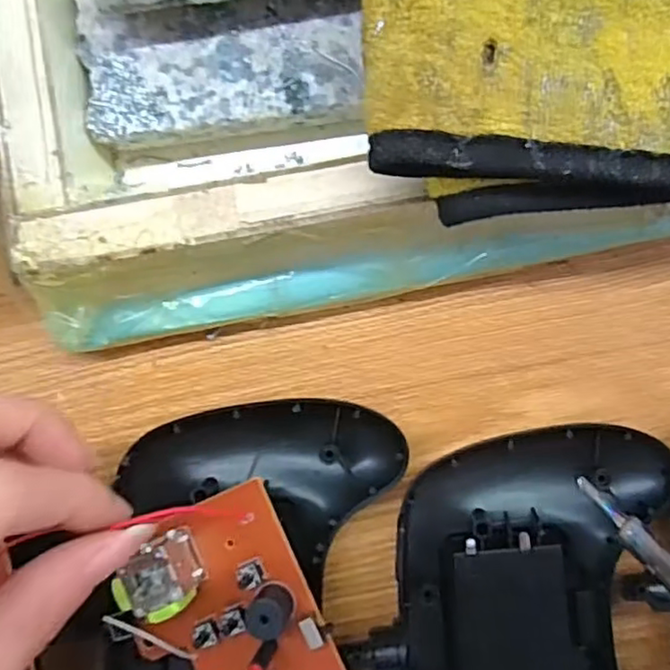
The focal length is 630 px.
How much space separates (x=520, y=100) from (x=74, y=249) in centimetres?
13.0

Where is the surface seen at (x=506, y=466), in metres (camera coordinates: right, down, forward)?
(0.057, 0.042, 0.207)

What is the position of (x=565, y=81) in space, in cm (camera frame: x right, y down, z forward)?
(6.1, -6.8, 15.2)

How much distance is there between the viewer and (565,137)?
14.8 centimetres

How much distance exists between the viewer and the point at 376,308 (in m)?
0.218

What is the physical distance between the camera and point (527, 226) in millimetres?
195

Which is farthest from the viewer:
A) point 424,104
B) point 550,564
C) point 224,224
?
point 550,564

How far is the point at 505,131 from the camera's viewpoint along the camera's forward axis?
148 mm

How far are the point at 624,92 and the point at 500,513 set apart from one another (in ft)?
0.454

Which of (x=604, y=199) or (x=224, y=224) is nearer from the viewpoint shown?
(x=604, y=199)

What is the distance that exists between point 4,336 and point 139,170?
7.4 centimetres

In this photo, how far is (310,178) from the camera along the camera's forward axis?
0.177 metres

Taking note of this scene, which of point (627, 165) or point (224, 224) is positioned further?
point (224, 224)

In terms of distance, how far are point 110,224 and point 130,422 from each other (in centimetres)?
7.5

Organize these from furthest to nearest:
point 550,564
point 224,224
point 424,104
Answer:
point 550,564 > point 224,224 > point 424,104

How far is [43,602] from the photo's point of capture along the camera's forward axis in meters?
0.168

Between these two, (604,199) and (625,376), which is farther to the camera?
(625,376)

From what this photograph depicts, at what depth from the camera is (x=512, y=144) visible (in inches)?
5.83

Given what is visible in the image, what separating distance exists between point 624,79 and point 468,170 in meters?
0.050

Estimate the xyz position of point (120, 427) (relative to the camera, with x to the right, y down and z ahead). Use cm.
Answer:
(-7.0, 2.9, 23.1)

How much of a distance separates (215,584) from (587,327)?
14.4 cm

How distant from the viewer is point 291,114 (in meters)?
0.193

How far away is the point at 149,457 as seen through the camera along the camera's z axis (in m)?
0.219
